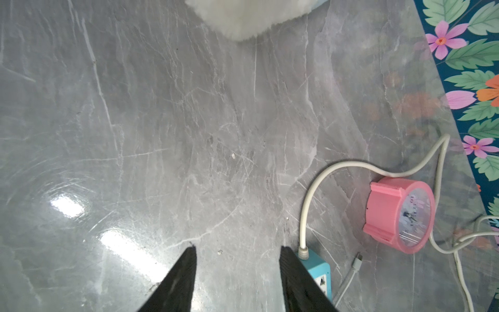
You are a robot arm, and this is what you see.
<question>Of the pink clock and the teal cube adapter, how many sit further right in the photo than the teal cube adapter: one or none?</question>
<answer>one</answer>
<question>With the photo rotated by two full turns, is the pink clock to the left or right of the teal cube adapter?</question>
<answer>right</answer>
